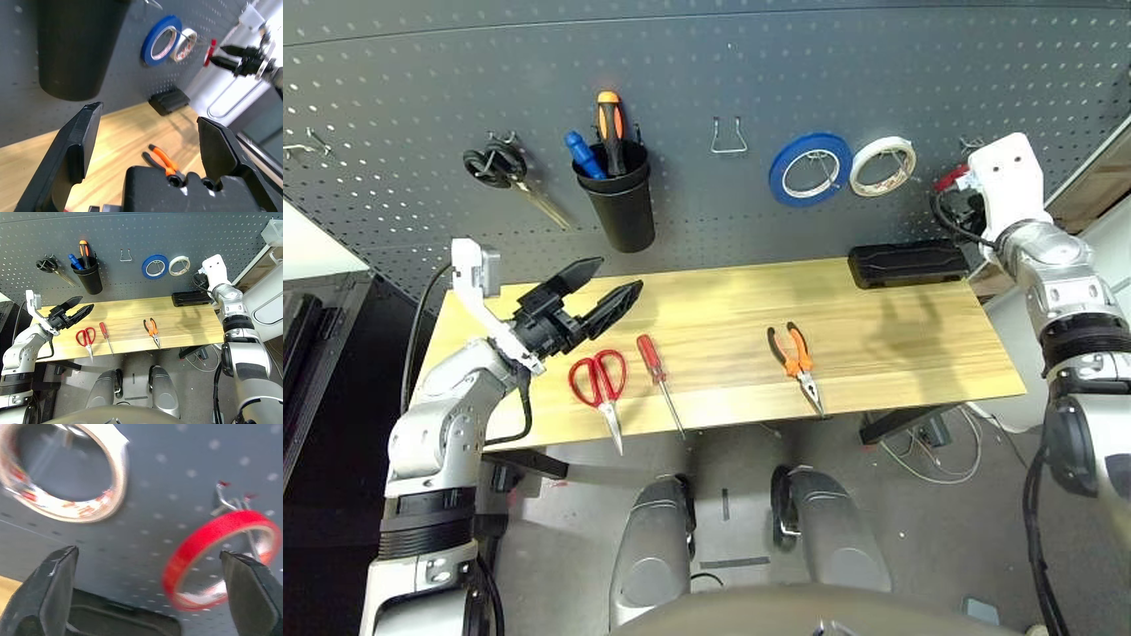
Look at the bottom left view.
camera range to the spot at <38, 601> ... 80 mm
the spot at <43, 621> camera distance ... 76 mm
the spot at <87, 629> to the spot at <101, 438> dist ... 246 mm
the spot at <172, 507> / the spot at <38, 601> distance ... 149 mm
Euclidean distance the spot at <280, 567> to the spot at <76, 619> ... 248 mm
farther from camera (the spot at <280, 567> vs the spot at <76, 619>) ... the spot at <76, 619>
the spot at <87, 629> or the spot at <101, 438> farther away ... the spot at <87, 629>
